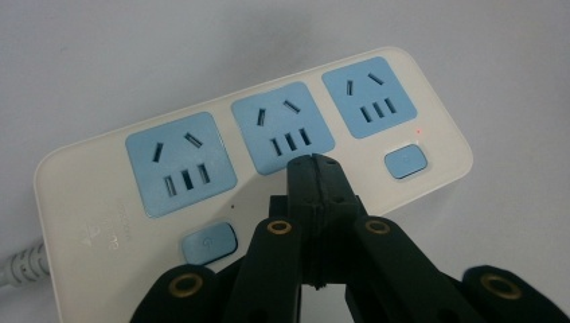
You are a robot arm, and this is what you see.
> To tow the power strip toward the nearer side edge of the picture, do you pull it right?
No.
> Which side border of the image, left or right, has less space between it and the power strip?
Left.
